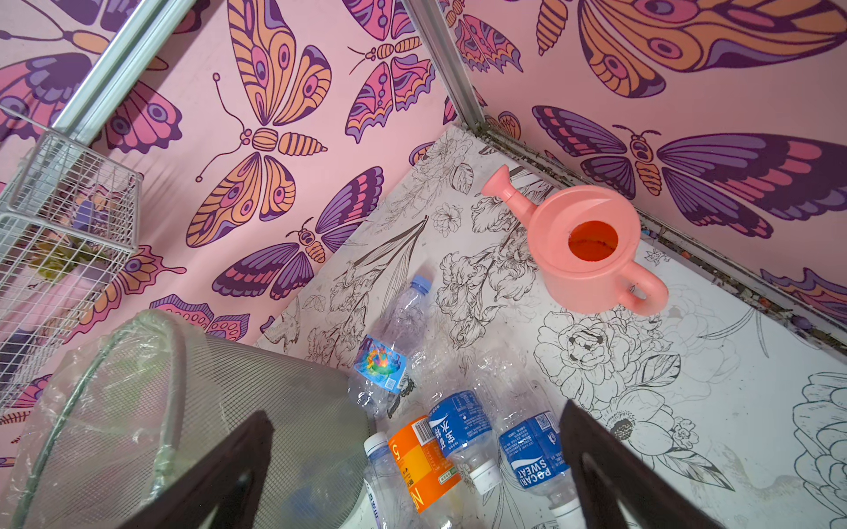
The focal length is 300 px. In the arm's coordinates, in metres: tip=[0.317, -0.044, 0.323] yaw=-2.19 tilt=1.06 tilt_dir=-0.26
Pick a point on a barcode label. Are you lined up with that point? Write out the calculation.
Barcode label: at (421, 428)
Where the gripper would land if it went straight down: (567, 430)
Offset right in the image ≈ -0.154 m
Offset up in the image ≈ 0.001 m
Image right, in the arm's axes = (cos(yaw), sin(yaw)) = (cos(-2.19), sin(-2.19)) = (-0.580, -0.814)
Image up, in the arm's axes = (-sin(yaw), cos(yaw)) = (0.814, -0.580)
Move = offset right * image right + offset up * image up = -0.154 * (-0.580, -0.814) + 0.001 * (0.814, -0.580) = (0.090, 0.125) m
Goal = tip + move = (0.317, -0.044) + (0.090, 0.125) = (0.407, 0.081) m
Distance to move = sqrt(0.090^2 + 0.125^2) = 0.154 m
Lined up (within 0.02 m)? 0.154 >= 0.02, so no
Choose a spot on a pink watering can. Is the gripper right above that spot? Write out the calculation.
Pink watering can: at (583, 228)
Where the gripper would land if it went straight down: (567, 430)
Offset right in the image ≈ 0.065 m
Offset up in the image ≈ 0.163 m
Image right, in the arm's axes = (cos(yaw), sin(yaw)) = (cos(-2.19), sin(-2.19)) = (-0.580, -0.814)
Image up, in the arm's axes = (-sin(yaw), cos(yaw)) = (0.814, -0.580)
Move = offset right * image right + offset up * image up = 0.065 * (-0.580, -0.814) + 0.163 * (0.814, -0.580) = (0.095, -0.147) m
Goal = tip + move = (0.317, -0.044) + (0.095, -0.147) = (0.412, -0.191) m
Distance to move = sqrt(0.095^2 + (-0.147)^2) = 0.175 m
Lined up (within 0.02 m)? 0.175 >= 0.02, so no
